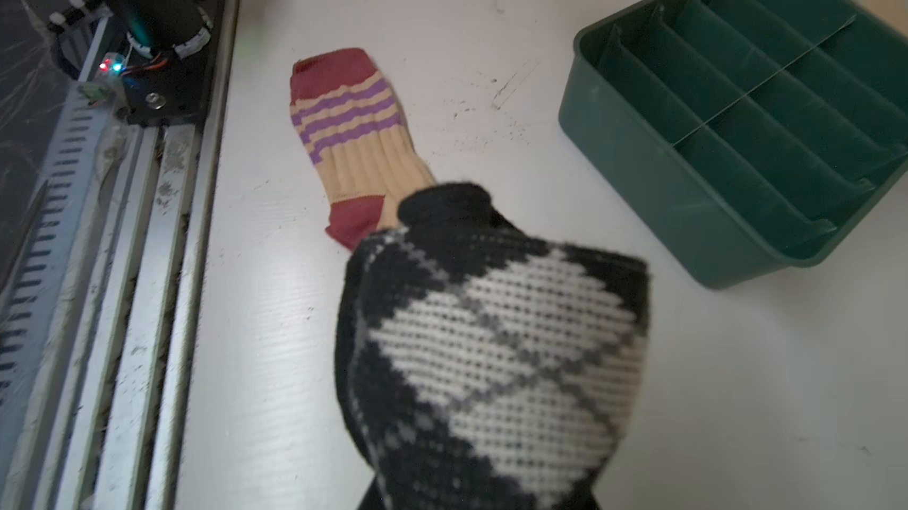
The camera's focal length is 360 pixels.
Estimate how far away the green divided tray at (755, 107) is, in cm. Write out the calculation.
Real size ≈ 23.6 cm
Opposite edges: (642, 1), (865, 214)
Size in the image = √((865 - 642)² + (214 - 1)²) = 308 px
Depth = focal length × real size / size in the image = 360 × 23.6 / 308 = 27.6 cm
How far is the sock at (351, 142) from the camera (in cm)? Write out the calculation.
Real size ≈ 9.1 cm
Opposite edges: (312, 161), (404, 119)
Size in the image = √((404 - 312)² + (161 - 119)²) = 101 px
Depth = focal length × real size / size in the image = 360 × 9.1 / 101 = 32.4 cm
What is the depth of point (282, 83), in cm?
35.7
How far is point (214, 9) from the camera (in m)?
0.37
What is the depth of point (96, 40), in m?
0.34
